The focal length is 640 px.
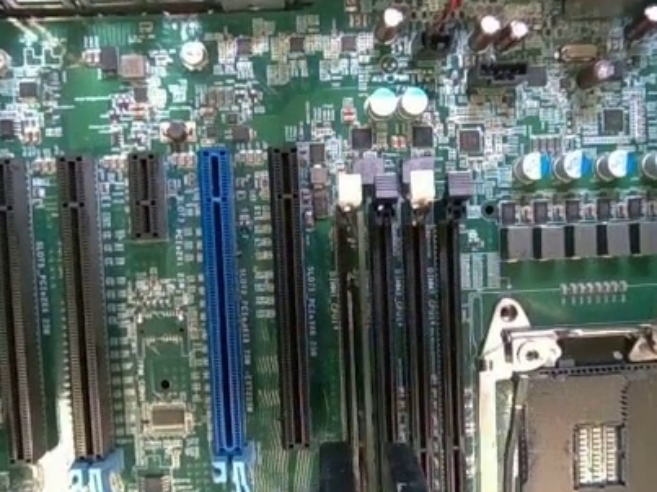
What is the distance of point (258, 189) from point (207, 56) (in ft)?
0.141

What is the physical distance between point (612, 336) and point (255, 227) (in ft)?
0.386

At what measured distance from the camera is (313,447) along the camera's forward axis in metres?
0.198

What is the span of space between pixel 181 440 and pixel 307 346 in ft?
0.162

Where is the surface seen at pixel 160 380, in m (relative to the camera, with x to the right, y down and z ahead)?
(-0.052, 0.042, 0.196)

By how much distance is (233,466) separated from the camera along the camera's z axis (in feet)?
0.602

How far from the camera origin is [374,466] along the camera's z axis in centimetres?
19.4

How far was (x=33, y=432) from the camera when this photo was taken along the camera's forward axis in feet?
0.607

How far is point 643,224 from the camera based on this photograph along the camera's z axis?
0.199m

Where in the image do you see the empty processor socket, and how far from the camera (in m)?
(605, 440), 0.202 m

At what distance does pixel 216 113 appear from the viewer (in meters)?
0.198

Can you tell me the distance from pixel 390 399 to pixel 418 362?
14mm

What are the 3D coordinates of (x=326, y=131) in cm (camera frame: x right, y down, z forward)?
(-0.1, -3.5, 19.9)

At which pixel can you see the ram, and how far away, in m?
[365,375], 0.197 m

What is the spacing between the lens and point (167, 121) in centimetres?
19.6

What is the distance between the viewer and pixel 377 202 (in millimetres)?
185
